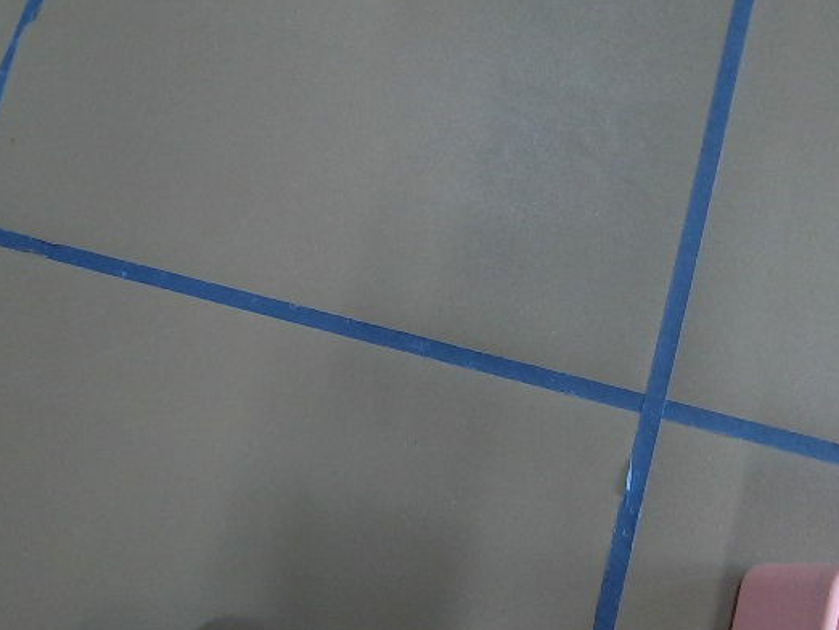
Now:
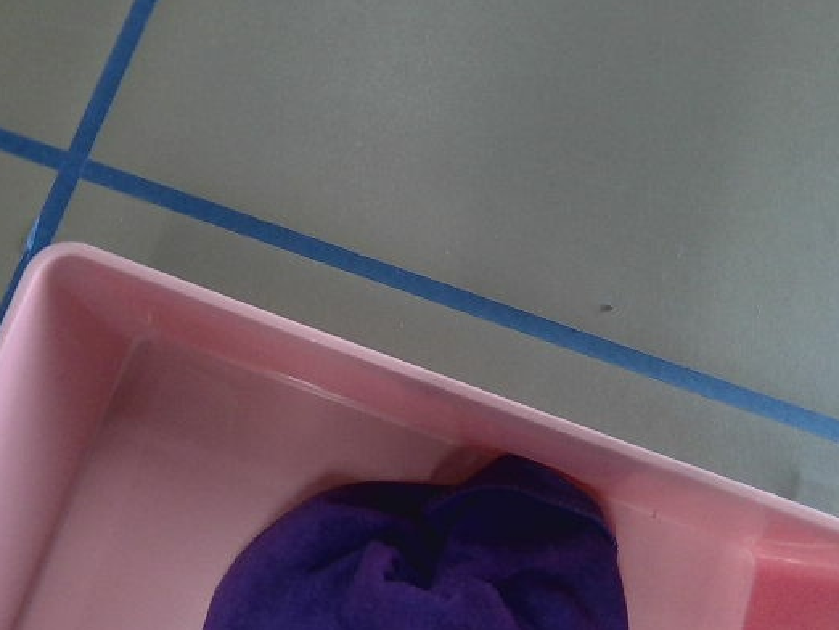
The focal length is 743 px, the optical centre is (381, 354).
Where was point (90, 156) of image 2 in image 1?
[668, 397]
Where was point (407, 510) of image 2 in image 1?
out of view
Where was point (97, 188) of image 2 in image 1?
[679, 427]
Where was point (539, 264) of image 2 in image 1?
out of view
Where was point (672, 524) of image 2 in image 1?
out of view
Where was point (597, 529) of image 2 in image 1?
out of view
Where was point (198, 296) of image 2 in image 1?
out of view
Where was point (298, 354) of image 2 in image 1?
out of view
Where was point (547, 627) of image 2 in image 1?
out of view
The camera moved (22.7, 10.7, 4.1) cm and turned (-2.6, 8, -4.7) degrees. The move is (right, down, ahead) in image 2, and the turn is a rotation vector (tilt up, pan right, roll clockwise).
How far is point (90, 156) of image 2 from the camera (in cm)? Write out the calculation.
Match in image 1: (668, 397)
Lens distortion: small
Without the rotation = (668, 397) rotated by (2.6, -8, 4.7) degrees = (551, 380)
Disparity in x = 551 − 90 = 461 px
Pixels from centre = 551 − 381 = 170 px
Depth = (focal length × move right − pixels from centre × move ahead) ÷ disparity = (743 × 22.7 − 170 × 4.1) ÷ 461 = (16866.1 − 697) ÷ 461 = 16169.1 ÷ 461 = 35.1 cm
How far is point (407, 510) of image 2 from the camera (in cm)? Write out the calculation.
Match in image 1: out of view, so can't triangulate
Estimated depth ≈ 32.5 cm
